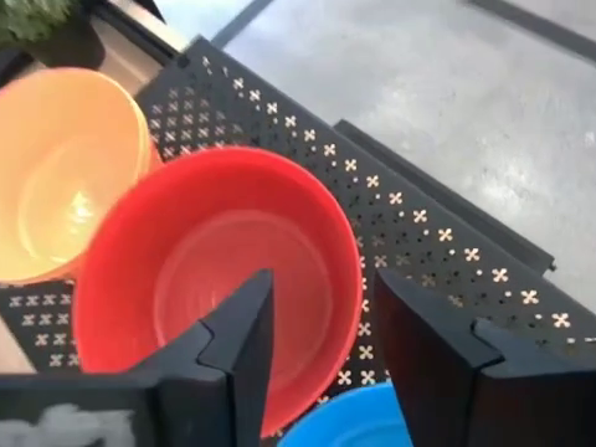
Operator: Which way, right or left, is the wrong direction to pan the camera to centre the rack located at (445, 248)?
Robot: Left
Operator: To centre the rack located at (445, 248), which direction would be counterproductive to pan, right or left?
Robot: Left
